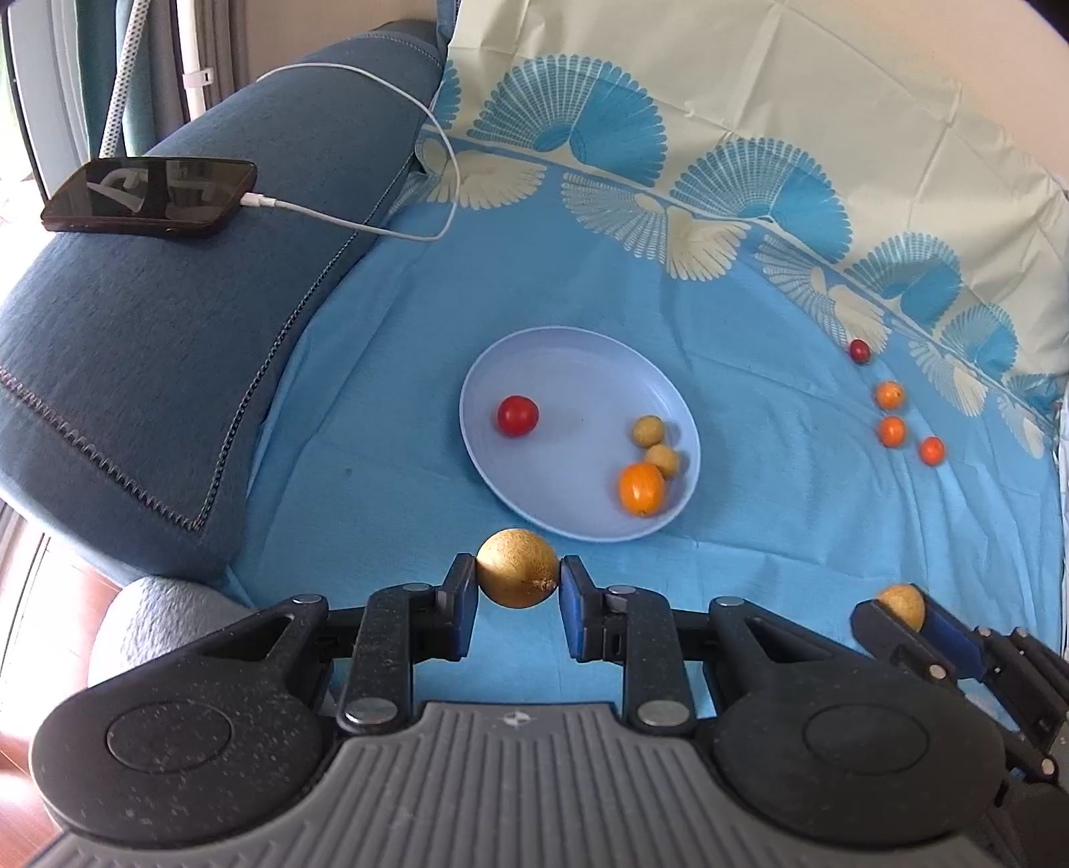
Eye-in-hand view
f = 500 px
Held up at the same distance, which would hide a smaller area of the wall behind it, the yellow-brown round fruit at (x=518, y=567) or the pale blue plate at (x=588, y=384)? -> the yellow-brown round fruit
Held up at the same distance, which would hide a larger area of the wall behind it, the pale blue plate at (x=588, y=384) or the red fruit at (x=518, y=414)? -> the pale blue plate
